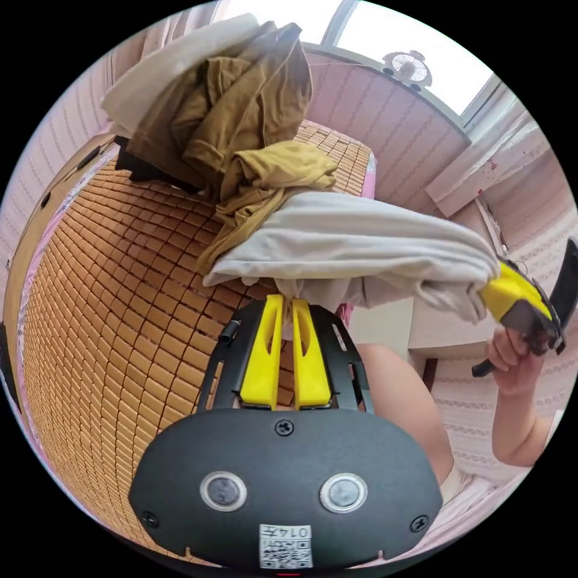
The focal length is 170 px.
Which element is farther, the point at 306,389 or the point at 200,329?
the point at 200,329

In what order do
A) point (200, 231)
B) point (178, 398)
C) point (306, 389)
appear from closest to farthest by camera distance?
point (306, 389)
point (178, 398)
point (200, 231)

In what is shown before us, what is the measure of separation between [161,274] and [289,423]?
0.30 meters

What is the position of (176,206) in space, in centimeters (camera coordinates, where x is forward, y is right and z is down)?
(27.8, -24.3, -18.6)

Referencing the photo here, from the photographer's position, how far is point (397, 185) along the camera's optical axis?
1076mm

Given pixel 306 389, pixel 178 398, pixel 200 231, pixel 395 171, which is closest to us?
pixel 306 389

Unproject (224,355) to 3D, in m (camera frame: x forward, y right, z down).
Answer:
(0.075, -0.032, 0.029)

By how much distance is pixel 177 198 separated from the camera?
28.3 cm

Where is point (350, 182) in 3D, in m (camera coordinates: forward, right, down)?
(0.386, 0.158, -0.307)

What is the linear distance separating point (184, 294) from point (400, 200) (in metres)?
1.71

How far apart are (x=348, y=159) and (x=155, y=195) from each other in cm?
56.8

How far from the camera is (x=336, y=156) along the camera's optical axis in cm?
41.8

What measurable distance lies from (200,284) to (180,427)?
0.23 meters

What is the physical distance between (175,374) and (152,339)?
0.211ft

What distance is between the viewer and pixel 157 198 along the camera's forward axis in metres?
0.28

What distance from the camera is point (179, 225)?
26.5cm

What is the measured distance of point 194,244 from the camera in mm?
258

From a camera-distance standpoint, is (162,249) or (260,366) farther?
(162,249)

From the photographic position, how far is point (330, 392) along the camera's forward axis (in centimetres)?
6.4

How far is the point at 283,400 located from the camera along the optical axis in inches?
8.86

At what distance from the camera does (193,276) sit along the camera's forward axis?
9.56 inches

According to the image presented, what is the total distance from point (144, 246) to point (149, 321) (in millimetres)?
149

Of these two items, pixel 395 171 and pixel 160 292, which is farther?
pixel 395 171
